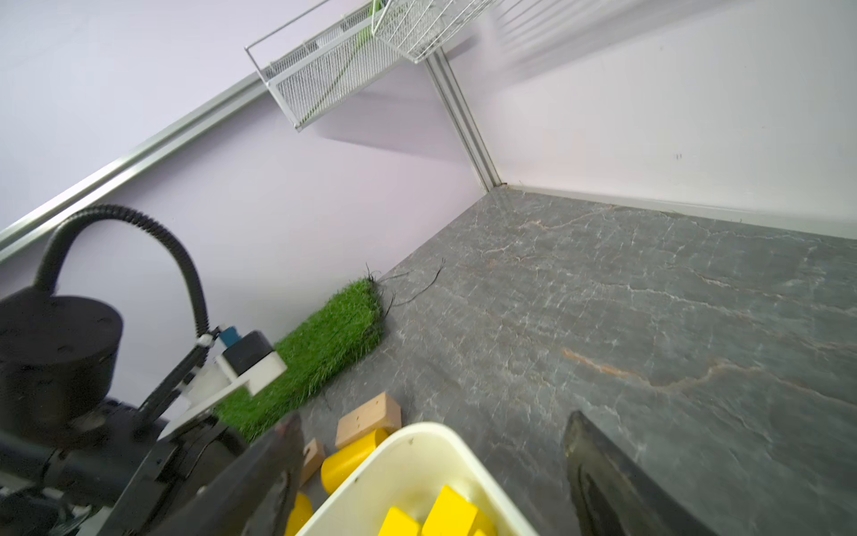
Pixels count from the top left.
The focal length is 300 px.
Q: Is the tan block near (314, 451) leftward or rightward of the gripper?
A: Left
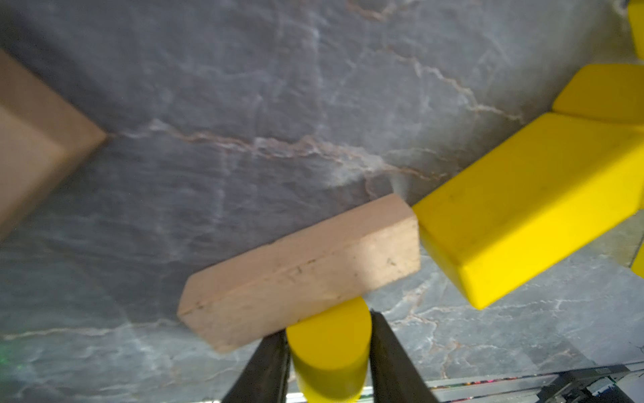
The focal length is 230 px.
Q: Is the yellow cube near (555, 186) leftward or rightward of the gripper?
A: Right
